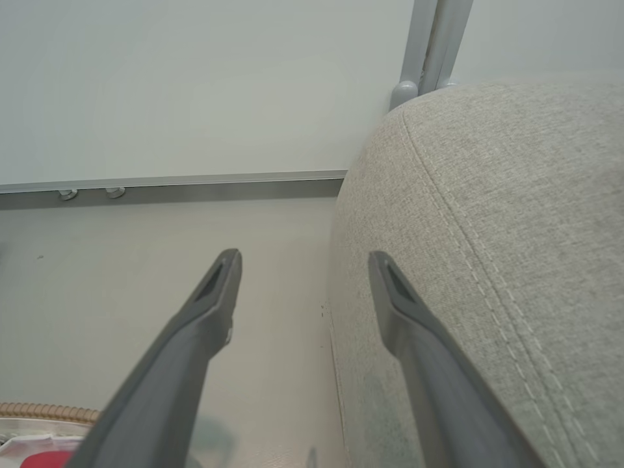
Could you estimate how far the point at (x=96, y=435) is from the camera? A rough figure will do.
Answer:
Close to 5 centimetres.
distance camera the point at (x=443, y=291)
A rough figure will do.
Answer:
About 14 centimetres from the camera.
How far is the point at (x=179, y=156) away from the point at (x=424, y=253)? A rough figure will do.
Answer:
54 centimetres or so.
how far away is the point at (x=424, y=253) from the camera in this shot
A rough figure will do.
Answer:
16 centimetres, roughly.
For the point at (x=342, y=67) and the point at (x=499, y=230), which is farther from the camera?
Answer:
The point at (x=342, y=67) is further.
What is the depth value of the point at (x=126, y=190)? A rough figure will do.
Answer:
It's about 72 centimetres away.
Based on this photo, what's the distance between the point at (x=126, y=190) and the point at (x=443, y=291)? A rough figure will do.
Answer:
About 77 centimetres.
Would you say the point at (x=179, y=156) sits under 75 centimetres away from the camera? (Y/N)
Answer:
Y.
